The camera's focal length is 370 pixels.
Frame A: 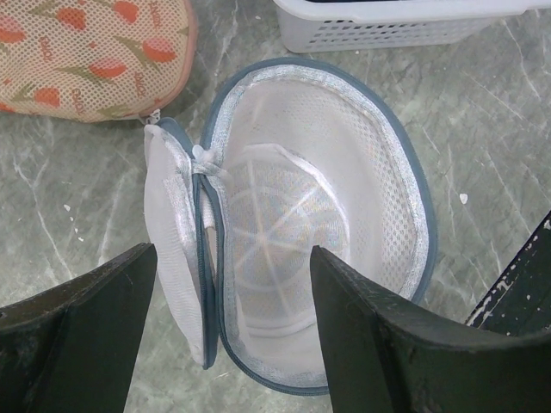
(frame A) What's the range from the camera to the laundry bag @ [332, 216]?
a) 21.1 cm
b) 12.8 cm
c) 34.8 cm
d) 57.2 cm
c) 34.8 cm
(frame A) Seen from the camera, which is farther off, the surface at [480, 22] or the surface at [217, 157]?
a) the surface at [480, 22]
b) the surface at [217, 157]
a) the surface at [480, 22]
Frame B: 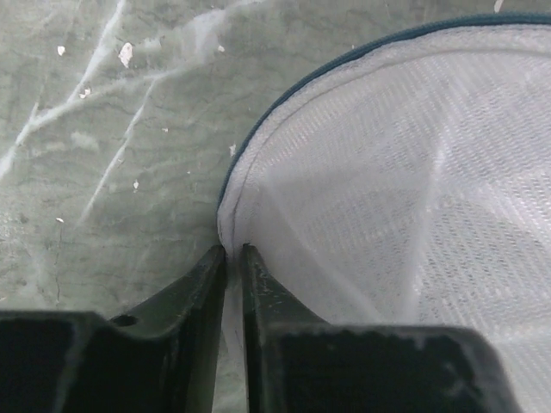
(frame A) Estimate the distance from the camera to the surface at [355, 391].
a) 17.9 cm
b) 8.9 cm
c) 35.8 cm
b) 8.9 cm
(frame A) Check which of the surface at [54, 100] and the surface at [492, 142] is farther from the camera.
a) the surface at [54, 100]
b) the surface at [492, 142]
b) the surface at [492, 142]
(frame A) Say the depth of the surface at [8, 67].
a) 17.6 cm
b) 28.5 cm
b) 28.5 cm
